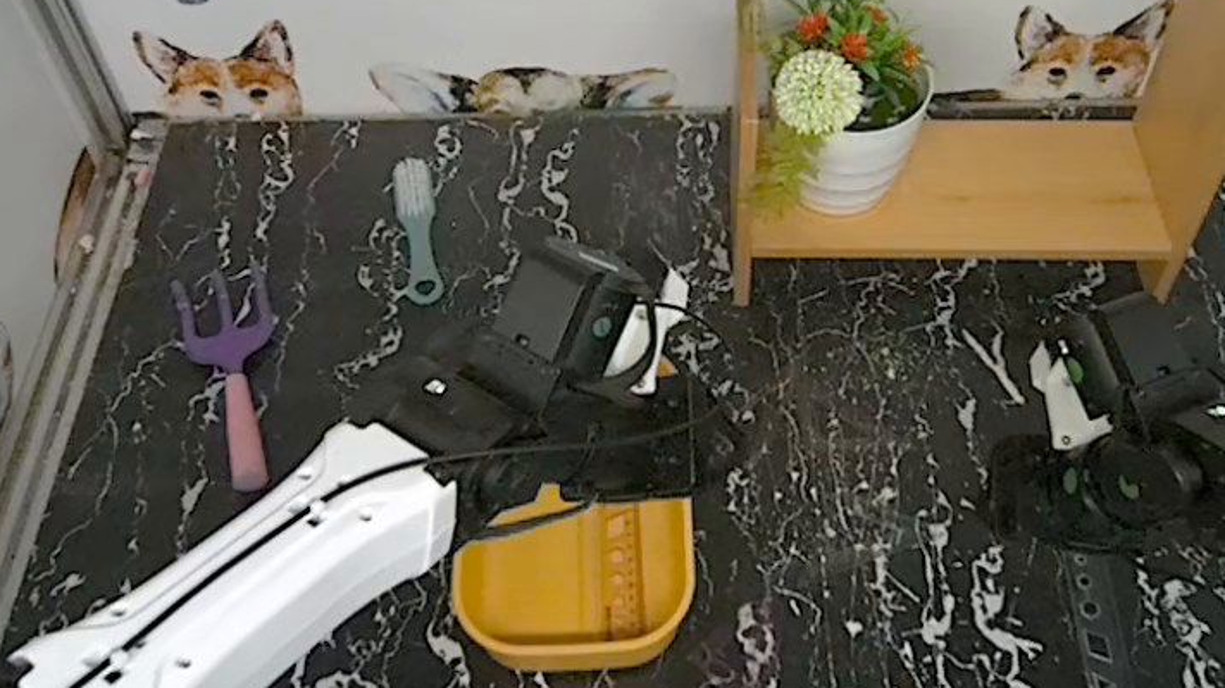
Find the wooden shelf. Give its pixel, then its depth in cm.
(977, 188), 107.9 cm
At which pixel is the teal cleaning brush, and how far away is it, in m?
(414, 183), 1.180 m
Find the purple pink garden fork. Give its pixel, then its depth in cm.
(231, 337), 108.1 cm
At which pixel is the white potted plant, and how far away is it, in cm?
(860, 164), 98.8 cm
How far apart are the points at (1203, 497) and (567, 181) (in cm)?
67.9
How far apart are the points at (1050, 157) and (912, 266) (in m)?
0.150
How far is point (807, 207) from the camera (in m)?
1.056
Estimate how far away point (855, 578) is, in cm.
93.7
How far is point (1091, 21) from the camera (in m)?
1.219
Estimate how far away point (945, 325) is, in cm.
109.0
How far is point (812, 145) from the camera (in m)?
0.969
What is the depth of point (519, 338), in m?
0.637
